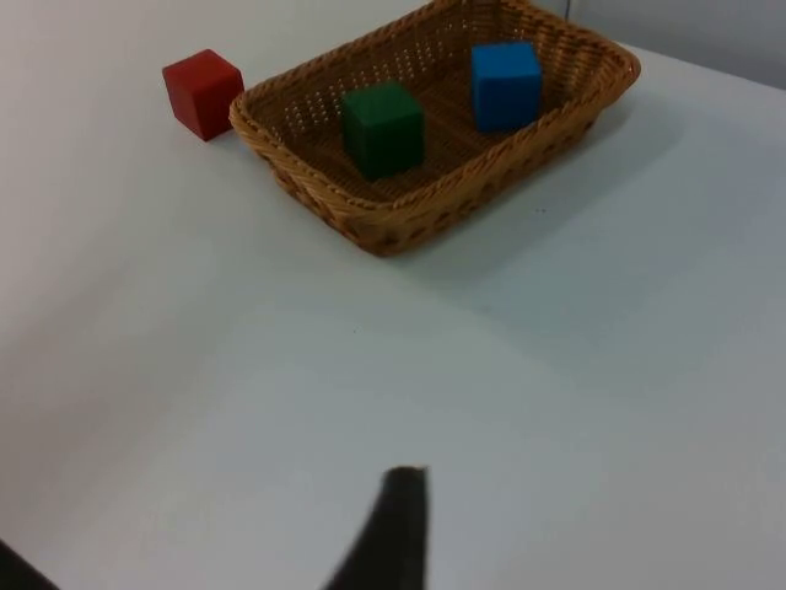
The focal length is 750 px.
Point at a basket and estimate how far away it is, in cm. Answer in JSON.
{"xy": [287, 117], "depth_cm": 60.3}
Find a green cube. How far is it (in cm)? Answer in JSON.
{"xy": [381, 116], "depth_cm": 55.8}
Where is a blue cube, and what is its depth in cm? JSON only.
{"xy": [506, 68], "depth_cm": 59.6}
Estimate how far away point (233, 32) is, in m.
0.770
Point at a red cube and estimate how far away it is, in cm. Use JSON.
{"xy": [203, 82], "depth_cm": 62.0}
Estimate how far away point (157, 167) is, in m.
0.628
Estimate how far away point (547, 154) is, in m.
0.593
